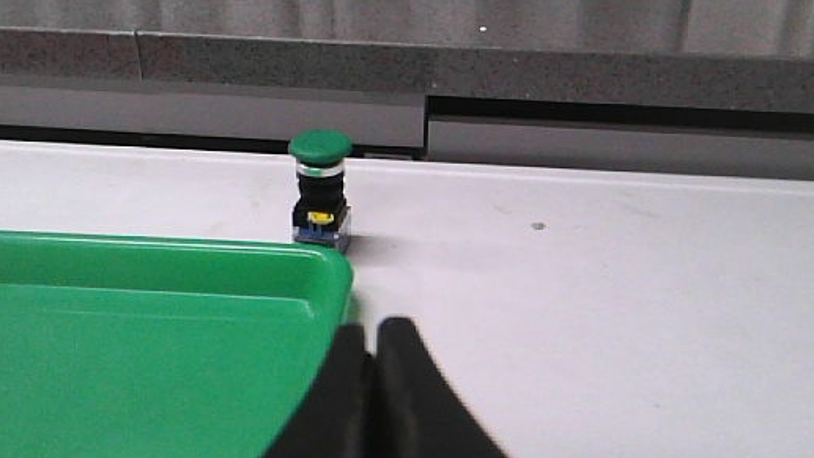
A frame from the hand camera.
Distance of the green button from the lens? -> Approx. 45.5 centimeters.
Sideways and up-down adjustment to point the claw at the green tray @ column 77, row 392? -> 14.3 centimeters to the left, then 16.1 centimeters down.
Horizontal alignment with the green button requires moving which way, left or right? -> Left.
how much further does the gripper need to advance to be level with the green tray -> Approx. 21.6 centimeters.
